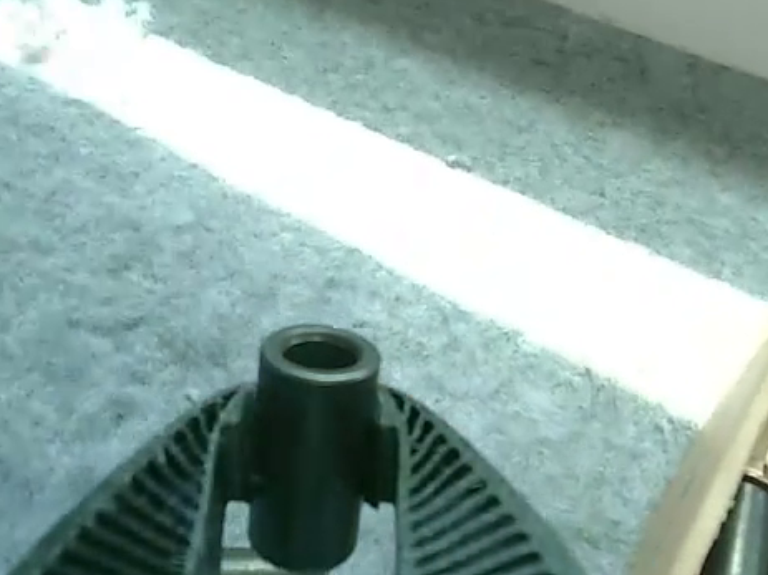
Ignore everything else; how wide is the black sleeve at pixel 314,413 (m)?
0.021
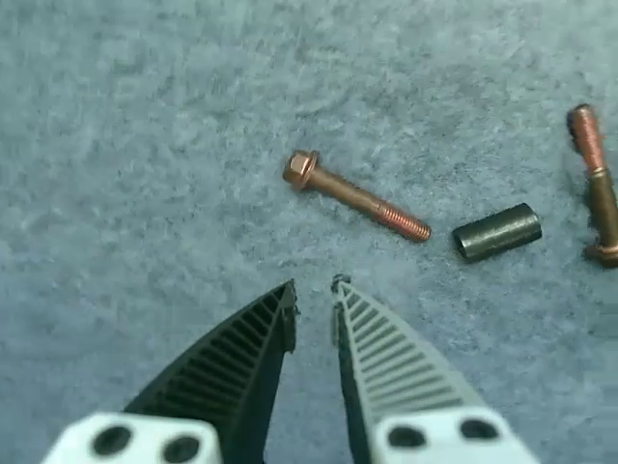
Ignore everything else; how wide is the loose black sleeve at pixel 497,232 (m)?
0.017
